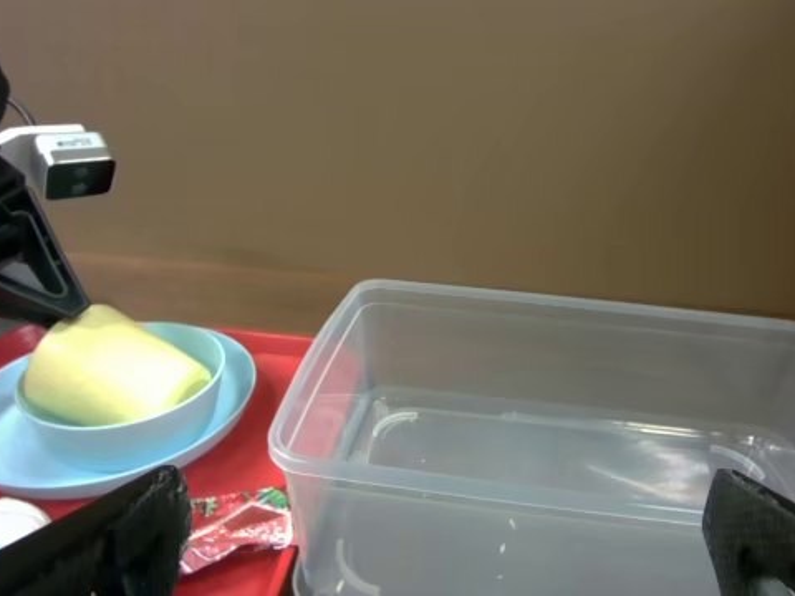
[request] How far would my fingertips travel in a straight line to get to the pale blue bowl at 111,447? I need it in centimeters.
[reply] 30.0cm
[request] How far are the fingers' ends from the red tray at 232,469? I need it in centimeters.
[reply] 28.7cm
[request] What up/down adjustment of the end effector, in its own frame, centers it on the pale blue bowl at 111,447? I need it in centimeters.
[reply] 14.0cm down
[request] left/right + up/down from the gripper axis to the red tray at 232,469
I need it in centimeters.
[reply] 13.6cm left, 16.8cm down
